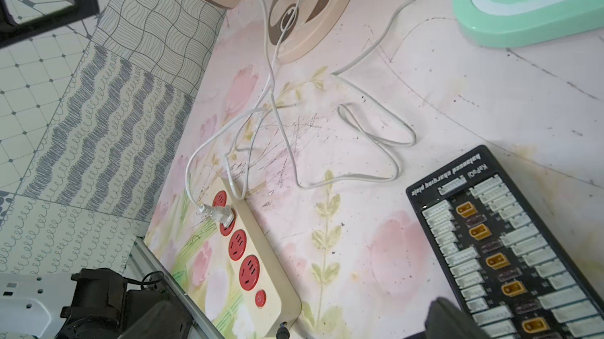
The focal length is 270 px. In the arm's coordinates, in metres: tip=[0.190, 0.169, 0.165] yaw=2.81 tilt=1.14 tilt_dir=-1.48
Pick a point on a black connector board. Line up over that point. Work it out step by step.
Black connector board: at (523, 279)
Going straight down, the gripper lands at: (446, 320)
Gap right in the picture ≈ 0.055 m
Gap up in the picture ≈ 0.020 m
Picture right, in the arm's axes = (cos(yaw), sin(yaw)) = (cos(2.81), sin(2.81)) = (-0.946, 0.326)
Picture up, in the arm's axes = (-sin(yaw), cos(yaw)) = (-0.326, -0.946)
Move = gap right × picture right + gap up × picture up = 0.055 × (-0.946, 0.326) + 0.020 × (-0.326, -0.946) = (-0.059, -0.001) m
Target = tip + move = (0.190, 0.169) + (-0.059, -0.001) = (0.131, 0.168) m
Distance to move = √((-0.059)² + (-0.001)²) = 0.059 m
Lined up already (within 0.02 m)? 0.059 ≥ 0.02, so no
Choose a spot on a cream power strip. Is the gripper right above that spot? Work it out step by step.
Cream power strip: at (250, 253)
Going straight down, the gripper lands at: (446, 320)
Gap right in the picture ≈ -0.202 m
Gap up in the picture ≈ 0.068 m
Picture right, in the arm's axes = (cos(yaw), sin(yaw)) = (cos(2.81), sin(2.81)) = (-0.946, 0.326)
Picture up, in the arm's axes = (-sin(yaw), cos(yaw)) = (-0.326, -0.946)
Move = gap right × picture right + gap up × picture up = -0.202 × (-0.946, 0.326) + 0.068 × (-0.326, -0.946) = (0.169, -0.130) m
Target = tip + move = (0.190, 0.169) + (0.169, -0.130) = (0.359, 0.039) m
Distance to move = √(0.169² + (-0.130)²) = 0.213 m
Lined up (within 0.02 m)? 0.213 ≥ 0.02, so no
